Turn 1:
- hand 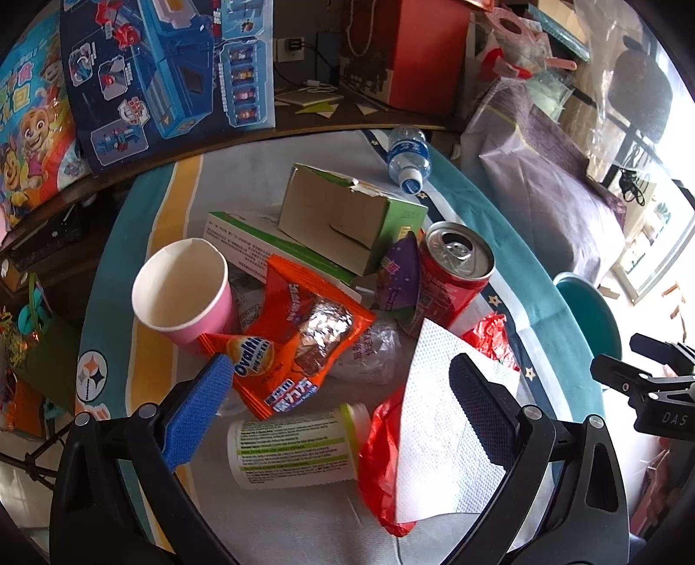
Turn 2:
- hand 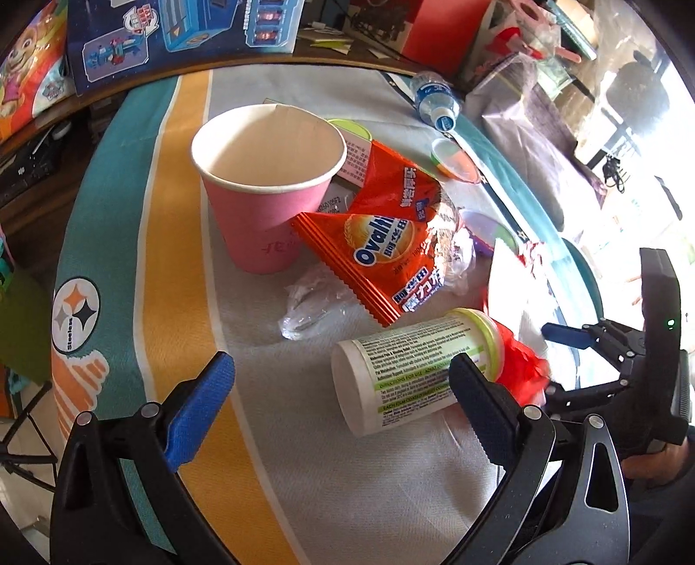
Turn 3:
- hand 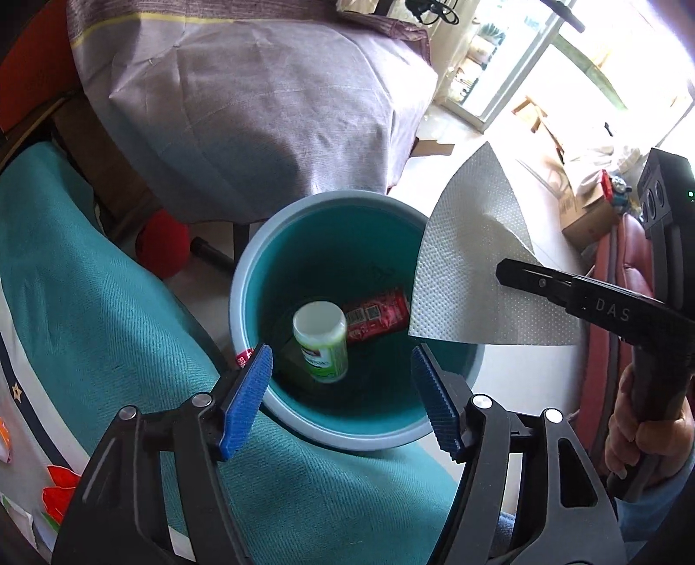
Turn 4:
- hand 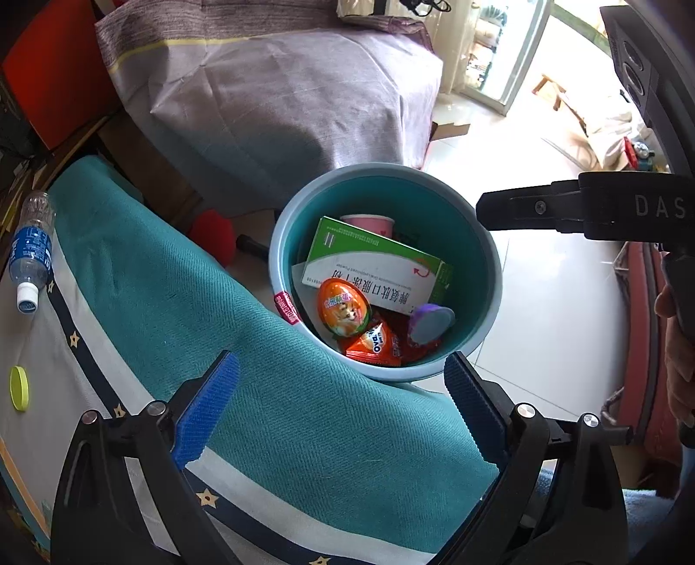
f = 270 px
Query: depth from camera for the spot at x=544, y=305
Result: 0.687 metres
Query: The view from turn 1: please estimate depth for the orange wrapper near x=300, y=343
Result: 0.146 metres
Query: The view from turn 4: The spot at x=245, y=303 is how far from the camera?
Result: 0.171 metres
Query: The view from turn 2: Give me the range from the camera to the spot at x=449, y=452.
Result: 0.138 metres
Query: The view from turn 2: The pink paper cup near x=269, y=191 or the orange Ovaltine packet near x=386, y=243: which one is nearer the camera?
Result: the pink paper cup
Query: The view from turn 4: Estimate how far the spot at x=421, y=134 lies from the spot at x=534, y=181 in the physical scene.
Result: 0.872 metres
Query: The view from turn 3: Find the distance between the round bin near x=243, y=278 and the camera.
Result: 0.199 metres
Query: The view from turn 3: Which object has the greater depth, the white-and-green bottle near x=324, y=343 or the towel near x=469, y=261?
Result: the white-and-green bottle
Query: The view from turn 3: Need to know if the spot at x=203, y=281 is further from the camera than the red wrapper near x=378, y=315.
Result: yes
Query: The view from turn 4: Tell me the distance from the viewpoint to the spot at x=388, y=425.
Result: 0.144 metres
